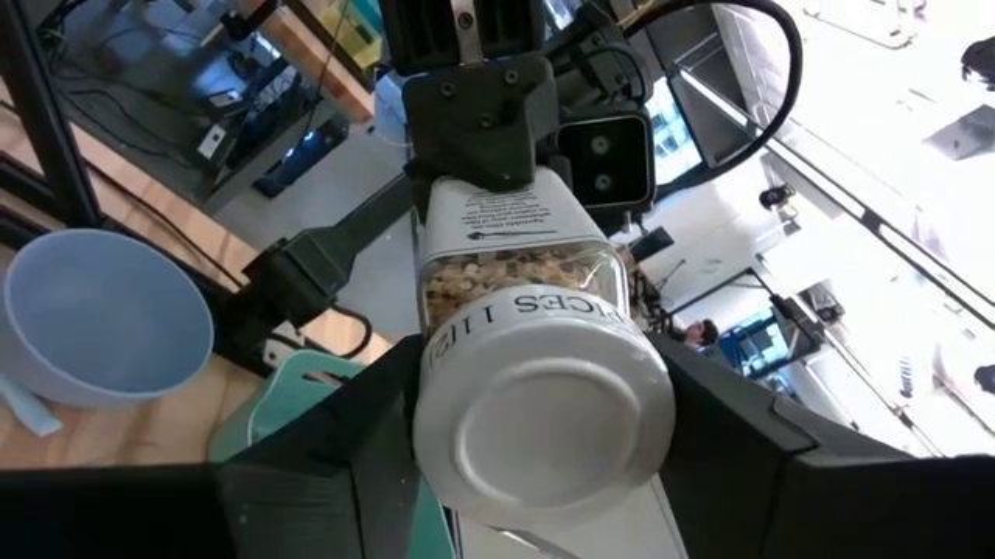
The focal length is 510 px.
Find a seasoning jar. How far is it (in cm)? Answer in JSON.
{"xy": [544, 410], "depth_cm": 8.4}
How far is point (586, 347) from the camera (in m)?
0.081
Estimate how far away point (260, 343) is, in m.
0.553
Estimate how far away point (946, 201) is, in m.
2.922
